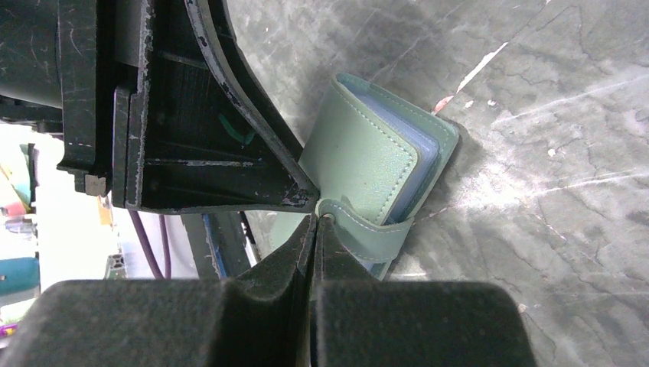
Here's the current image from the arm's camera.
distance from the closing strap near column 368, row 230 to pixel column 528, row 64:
3.4 in
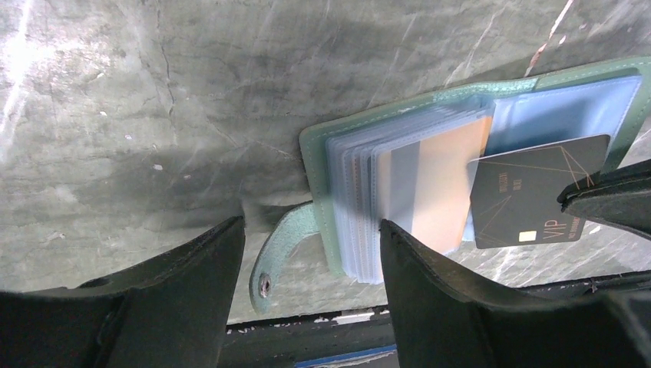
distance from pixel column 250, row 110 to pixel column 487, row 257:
8.3 in
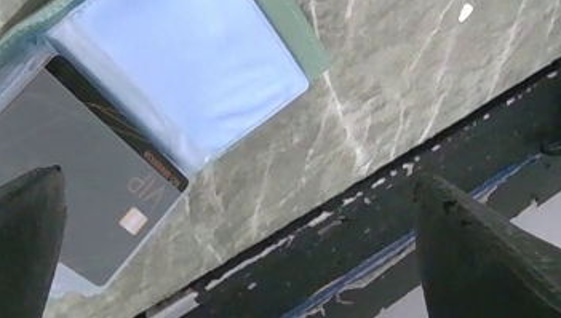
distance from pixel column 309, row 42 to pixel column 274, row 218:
4.3 in
